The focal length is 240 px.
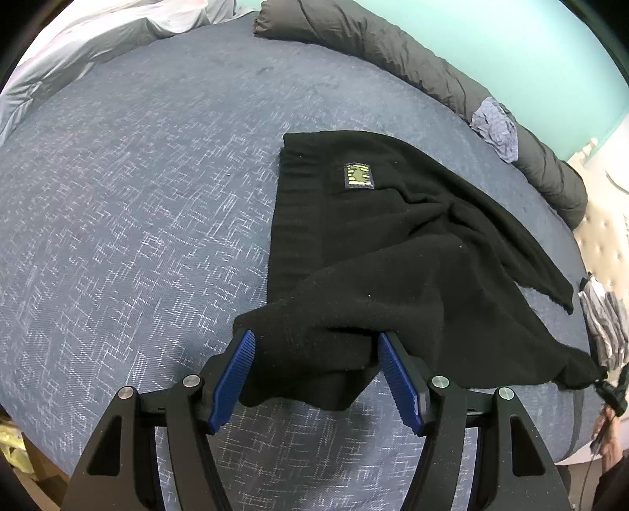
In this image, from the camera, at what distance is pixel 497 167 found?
58.3 centimetres

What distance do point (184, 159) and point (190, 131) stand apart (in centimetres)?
5.2

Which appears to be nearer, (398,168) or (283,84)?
(398,168)

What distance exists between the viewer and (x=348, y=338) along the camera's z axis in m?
0.119

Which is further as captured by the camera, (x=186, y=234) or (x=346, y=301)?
(x=186, y=234)

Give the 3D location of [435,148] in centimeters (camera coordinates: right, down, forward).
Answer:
(24.9, -24.7, 41.5)

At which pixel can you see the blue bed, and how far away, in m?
(137, 196), 0.163 m

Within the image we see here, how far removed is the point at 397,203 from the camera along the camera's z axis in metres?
0.216

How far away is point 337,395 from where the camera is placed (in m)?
0.137

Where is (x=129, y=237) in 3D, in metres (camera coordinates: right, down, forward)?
(-0.147, -0.023, 0.147)

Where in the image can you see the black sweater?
(393,244)

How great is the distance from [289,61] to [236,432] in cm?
66.2

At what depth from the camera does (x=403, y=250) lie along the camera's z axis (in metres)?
0.162

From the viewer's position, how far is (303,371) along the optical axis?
0.387 feet

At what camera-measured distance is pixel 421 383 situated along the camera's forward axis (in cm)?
7.1

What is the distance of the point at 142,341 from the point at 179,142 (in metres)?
0.203

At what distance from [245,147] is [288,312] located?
0.199 m

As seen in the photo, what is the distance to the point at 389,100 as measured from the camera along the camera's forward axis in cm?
46.4

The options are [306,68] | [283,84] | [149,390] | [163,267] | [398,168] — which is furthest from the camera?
[306,68]
